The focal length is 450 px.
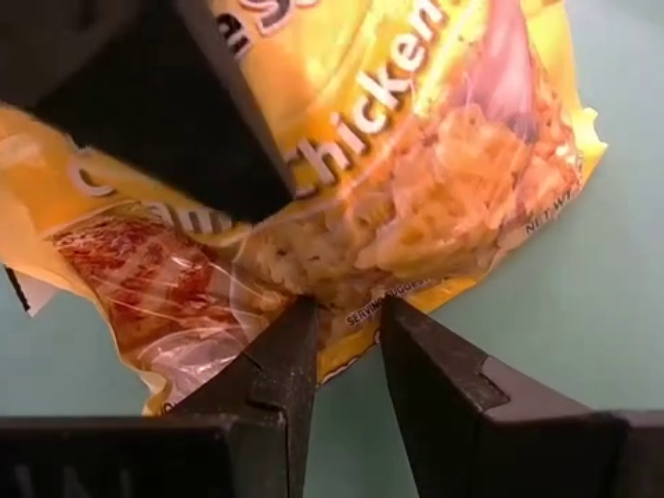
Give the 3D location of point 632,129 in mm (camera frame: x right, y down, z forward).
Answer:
(83, -33, 128)

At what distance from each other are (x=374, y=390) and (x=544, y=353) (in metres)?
0.04

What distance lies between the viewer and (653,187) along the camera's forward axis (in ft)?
0.40

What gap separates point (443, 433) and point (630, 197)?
89 millimetres

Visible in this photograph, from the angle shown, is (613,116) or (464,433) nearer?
(464,433)

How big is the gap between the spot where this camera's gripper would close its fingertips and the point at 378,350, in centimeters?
1.7

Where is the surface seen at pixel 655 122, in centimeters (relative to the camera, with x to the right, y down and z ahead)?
(8.9, -3.5, 12.8)

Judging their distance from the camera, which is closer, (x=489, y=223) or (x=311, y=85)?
(x=311, y=85)

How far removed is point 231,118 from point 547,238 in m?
0.10

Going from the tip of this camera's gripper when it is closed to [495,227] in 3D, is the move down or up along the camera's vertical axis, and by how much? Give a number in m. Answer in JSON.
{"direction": "up", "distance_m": 0.024}

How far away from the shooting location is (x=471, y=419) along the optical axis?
6.5 centimetres

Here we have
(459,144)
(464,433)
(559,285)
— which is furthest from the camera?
(559,285)

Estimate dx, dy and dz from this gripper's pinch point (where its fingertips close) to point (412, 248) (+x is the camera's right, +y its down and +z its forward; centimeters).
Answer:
(1.1, -1.9, -1.0)

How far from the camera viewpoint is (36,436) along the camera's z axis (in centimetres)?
3.5

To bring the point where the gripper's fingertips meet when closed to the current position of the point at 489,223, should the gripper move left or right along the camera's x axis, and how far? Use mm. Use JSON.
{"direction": "right", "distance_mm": 29}

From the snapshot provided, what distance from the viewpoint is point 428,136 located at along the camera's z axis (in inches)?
3.69

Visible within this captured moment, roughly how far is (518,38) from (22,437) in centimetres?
10.7

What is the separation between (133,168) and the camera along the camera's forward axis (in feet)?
0.21

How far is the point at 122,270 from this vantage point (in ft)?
0.33

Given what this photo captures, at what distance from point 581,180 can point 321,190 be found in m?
0.07

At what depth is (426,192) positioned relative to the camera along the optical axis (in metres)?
0.10

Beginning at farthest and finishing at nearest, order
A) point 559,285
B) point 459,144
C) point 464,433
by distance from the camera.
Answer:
point 559,285
point 459,144
point 464,433

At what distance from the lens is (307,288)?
0.10 metres

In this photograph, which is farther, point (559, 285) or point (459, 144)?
point (559, 285)

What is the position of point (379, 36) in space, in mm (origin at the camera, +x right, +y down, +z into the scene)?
(9, -40, 86)

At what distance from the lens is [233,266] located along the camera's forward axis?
105mm
